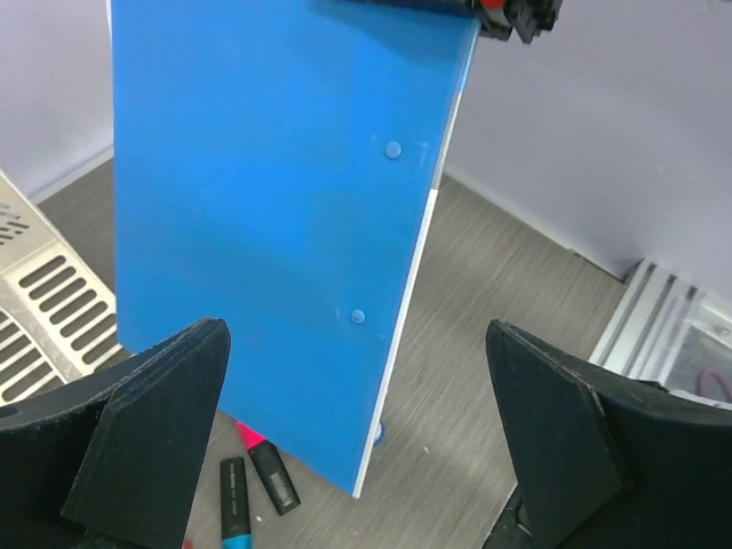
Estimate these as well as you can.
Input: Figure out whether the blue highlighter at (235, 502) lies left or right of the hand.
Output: To bring the tool in line with the blue highlighter at (235, 502), nudge it left.
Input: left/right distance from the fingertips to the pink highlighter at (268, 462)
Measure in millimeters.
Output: Relative to the jaws, the side-to-side position of the pink highlighter at (268, 462) is 97 mm to the left.
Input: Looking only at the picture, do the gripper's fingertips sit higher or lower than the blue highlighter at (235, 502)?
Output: The gripper's fingertips are higher in the picture.
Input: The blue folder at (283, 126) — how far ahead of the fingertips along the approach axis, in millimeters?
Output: The blue folder at (283, 126) lies ahead of the gripper tips, along the gripper axis, by 133 mm.
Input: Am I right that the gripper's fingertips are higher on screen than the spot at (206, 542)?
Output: Yes.
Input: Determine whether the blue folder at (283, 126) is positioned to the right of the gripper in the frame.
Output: No.
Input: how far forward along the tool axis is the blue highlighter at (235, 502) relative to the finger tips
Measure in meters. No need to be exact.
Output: The approach depth from the fingertips to the blue highlighter at (235, 502) is about 0.03 m.
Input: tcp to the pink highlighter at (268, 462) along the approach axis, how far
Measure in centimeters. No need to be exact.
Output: Along the gripper's pointing direction, the pink highlighter at (268, 462) lies ahead of the fingertips by 7 cm.
